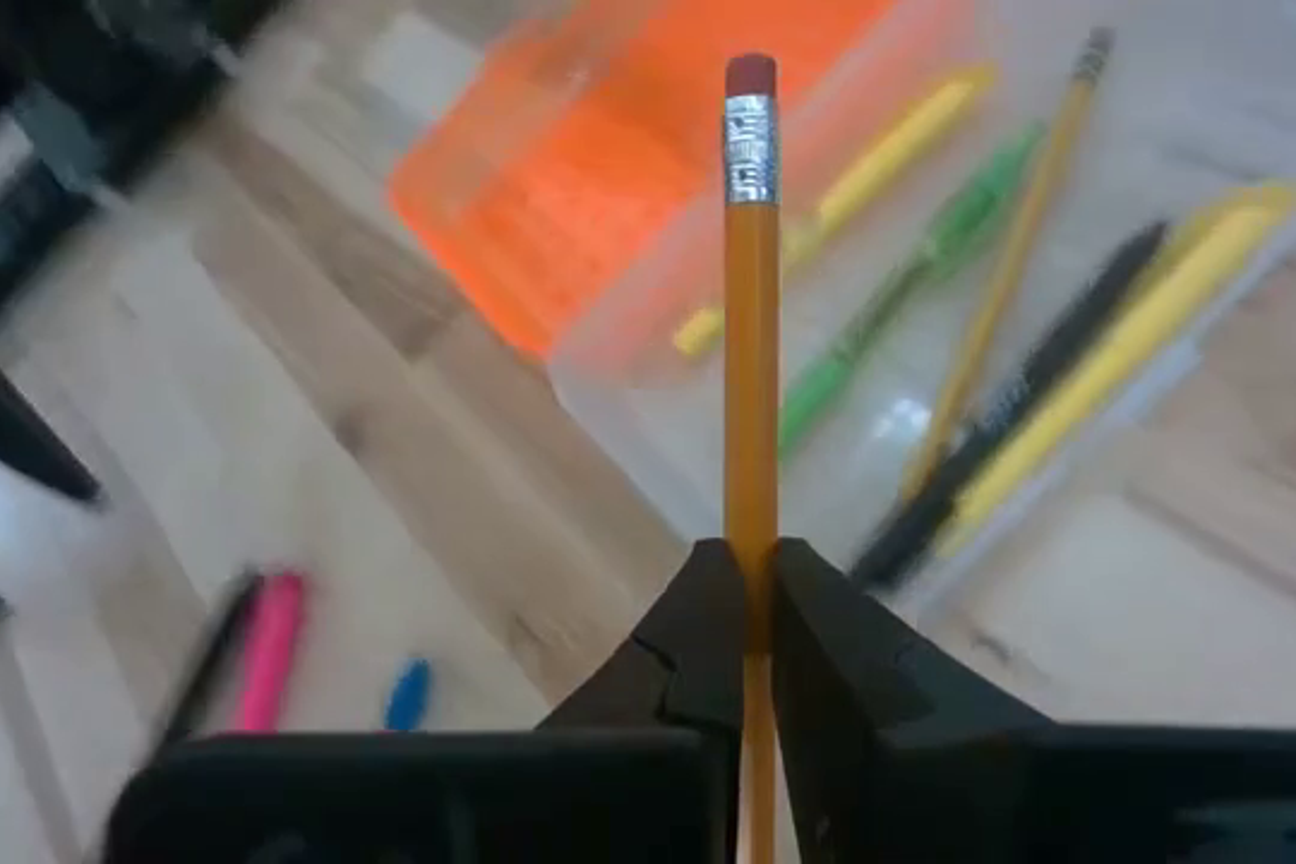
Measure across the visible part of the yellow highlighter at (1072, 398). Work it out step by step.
Actual size ≈ 13.4 cm
Endpoints: (941, 538), (1274, 183)
Size in pixels = √((1274 − 941)² + (538 − 183)²) = 487 px
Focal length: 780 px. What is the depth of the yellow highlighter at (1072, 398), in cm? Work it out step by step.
Depth = focal length × actual size / size in pixels = 780 × 13.4 / 487 = 21.5 cm
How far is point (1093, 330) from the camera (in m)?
0.218
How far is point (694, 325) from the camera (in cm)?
26.3
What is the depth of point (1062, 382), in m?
0.216
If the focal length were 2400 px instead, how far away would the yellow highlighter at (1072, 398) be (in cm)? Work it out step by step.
Depth = focal length × actual size / size in pixels = 2400 × 13.4 / 487 = 66.0 cm
